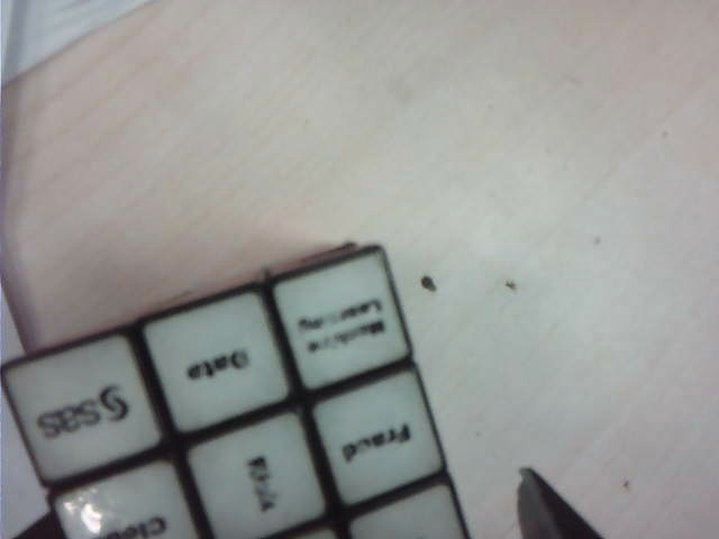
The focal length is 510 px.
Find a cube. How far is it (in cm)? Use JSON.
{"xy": [375, 429], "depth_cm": 7.9}
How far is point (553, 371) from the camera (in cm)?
14.6
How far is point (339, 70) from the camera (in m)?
0.130
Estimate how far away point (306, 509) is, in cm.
7.8
